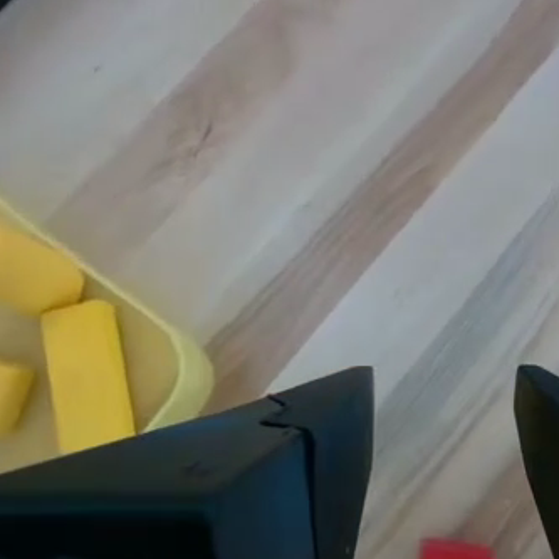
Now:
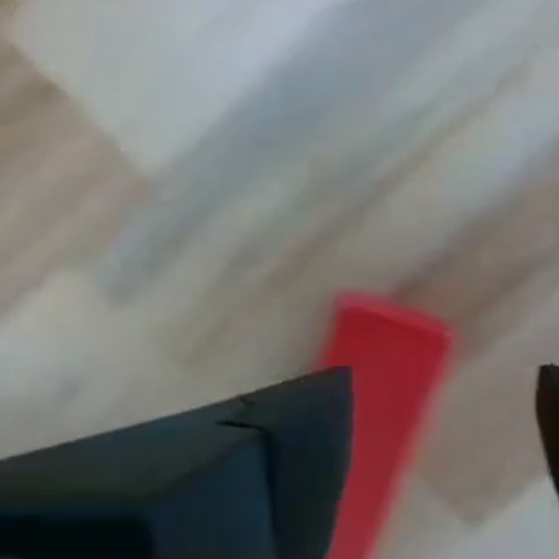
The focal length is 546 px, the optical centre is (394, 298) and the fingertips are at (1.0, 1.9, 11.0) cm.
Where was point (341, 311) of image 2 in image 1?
[425, 550]
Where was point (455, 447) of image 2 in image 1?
out of view
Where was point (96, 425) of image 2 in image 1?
out of view
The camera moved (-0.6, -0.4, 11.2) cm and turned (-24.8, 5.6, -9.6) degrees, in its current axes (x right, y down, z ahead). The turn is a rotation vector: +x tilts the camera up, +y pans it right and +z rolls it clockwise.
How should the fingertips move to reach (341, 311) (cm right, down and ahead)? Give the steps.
In image 1: (425, 550)
Lens distortion: small, but the point shifts too little to triangulate reliably
Depth by eye ≈ 14.0 cm
Right of the camera = (x - centre x) × depth / focal length = (341 - 394) × 14.0 / 546 = -1.4 cm
Down from the camera = (y - centre y) × depth / focal length = (311 - 298) × 14.0 / 546 = 0.3 cm
Offset = (right, down, depth) - fingertips = (-1.4, 0.3, 14.0) - (1.0, 1.9, 11.0) = (-2.4, -1.6, 3.0) cm
Between the fingers? no
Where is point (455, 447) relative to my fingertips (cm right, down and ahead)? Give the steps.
In image 1: out of view, so can't triangulate
Depth by eye ≈ 15.5 cm
Right of the camera = (x - centre x) × depth / focal length = (455 - 394) × 15.5 / 546 = 1.7 cm
Down from the camera = (y - centre y) × depth / focal length = (447 - 298) × 15.5 / 546 = 4.2 cm
Offset = (right, down, depth) - fingertips = (1.7, 4.2, 15.5) - (1.0, 1.9, 11.0) = (0.7, 2.3, 4.5) cm
Between the fingers? no
